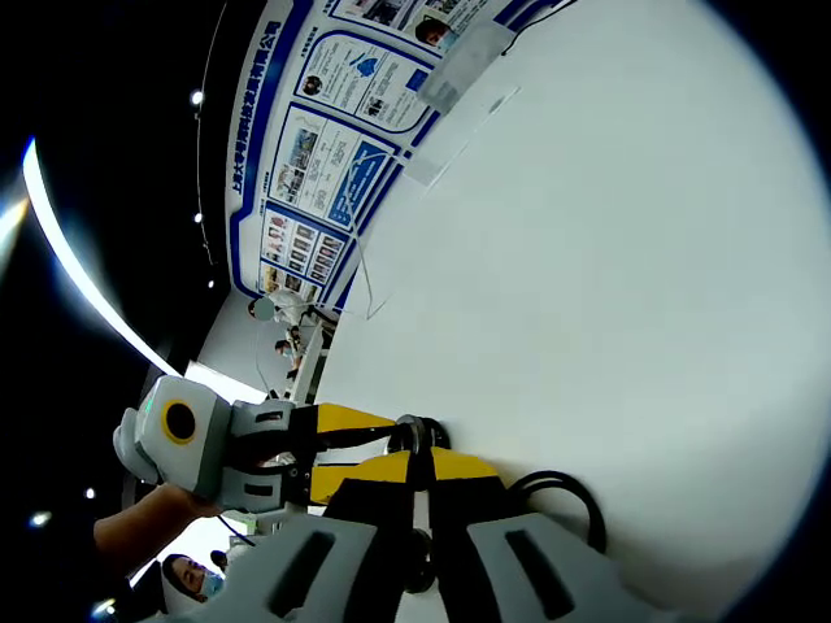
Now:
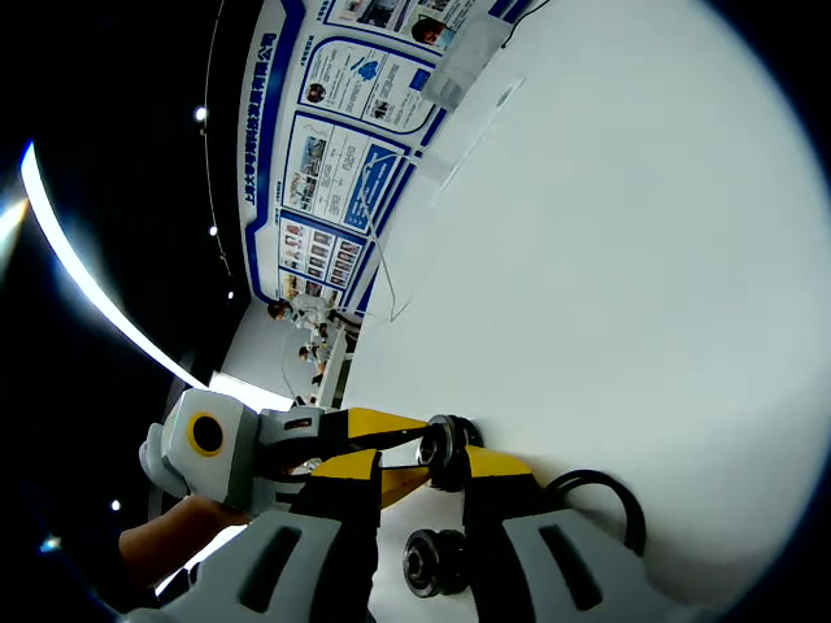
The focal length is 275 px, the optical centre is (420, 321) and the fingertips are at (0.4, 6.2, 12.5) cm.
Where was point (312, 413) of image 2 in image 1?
[283, 407]
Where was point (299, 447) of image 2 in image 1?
[271, 440]
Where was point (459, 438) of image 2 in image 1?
[426, 438]
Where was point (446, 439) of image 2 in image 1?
[413, 439]
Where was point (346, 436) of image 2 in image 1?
[315, 431]
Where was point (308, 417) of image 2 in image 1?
[279, 410]
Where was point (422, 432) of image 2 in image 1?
[390, 431]
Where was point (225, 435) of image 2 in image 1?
[197, 424]
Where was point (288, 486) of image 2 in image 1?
[258, 478]
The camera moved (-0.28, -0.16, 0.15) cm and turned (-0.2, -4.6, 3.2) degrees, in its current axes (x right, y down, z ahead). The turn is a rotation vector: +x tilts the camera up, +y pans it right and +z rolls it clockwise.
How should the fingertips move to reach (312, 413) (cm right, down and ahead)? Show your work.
Same point in image 1: (283, 407)
Lens distortion: too large to triangulate
Depth ~ 16.9 cm
Right of the camera ~ -7.4 cm
Down from the camera ~ 6.2 cm
From the fingertips = (right, down, depth) - fingertips = (-7.4, 6.2, 16.9) - (0.4, 6.2, 12.5) = (-7.8, 0.0, 4.4) cm
Between the fingers? no
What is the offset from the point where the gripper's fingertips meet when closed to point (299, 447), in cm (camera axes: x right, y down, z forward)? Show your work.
Same point in image 1: (271, 440)
Lens distortion: too large to triangulate
Depth ~ 16.0 cm
Right of the camera ~ -8.3 cm
Down from the camera ~ 8.5 cm
From the fingertips = (right, down, depth) - fingertips = (-8.3, 8.5, 16.0) - (0.4, 6.2, 12.5) = (-8.7, 2.3, 3.5) cm
Between the fingers? no
